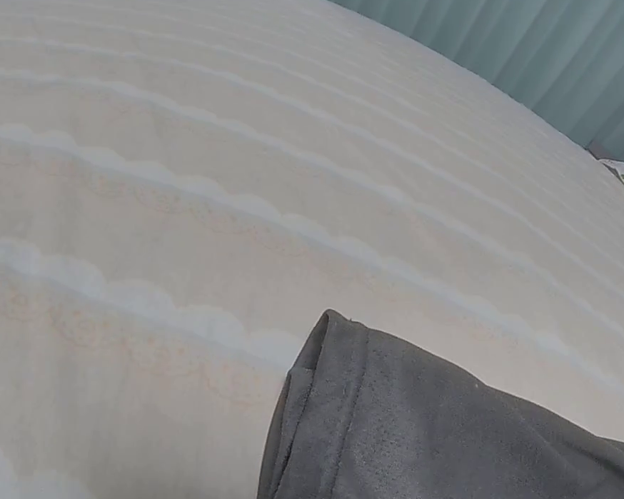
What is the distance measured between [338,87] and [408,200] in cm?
19.2

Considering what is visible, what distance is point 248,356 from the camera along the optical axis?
131 mm

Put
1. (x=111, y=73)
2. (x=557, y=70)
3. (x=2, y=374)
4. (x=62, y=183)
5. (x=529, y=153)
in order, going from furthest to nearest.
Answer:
(x=557, y=70) > (x=529, y=153) > (x=111, y=73) > (x=62, y=183) > (x=2, y=374)

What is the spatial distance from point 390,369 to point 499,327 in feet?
0.330

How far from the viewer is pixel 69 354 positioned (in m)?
0.105

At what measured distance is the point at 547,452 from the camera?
0.500 feet

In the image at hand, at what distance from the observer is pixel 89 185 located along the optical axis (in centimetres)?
16.5

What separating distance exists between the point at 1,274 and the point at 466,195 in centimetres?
33.0

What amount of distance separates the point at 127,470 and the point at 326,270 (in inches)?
4.86

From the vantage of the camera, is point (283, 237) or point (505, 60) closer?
point (283, 237)

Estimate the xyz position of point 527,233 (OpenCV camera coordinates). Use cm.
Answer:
(20.1, -2.3, 33.1)

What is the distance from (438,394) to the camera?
5.95 inches

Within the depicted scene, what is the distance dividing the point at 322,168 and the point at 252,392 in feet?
0.551

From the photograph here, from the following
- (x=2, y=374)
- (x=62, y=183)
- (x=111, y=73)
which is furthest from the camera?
(x=111, y=73)

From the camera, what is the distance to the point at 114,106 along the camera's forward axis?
22.4 cm

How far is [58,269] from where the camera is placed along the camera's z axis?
0.126 metres

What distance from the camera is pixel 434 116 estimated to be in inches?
18.44

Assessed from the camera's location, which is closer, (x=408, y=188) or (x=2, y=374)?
(x=2, y=374)

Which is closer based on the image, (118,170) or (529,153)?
(118,170)

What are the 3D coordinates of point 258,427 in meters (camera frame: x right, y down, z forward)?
(-0.018, 0.058, 0.112)

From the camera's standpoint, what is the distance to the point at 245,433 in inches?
4.29

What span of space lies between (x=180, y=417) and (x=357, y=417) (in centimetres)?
6.4

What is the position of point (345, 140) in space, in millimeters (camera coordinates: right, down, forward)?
(27, -86, 298)
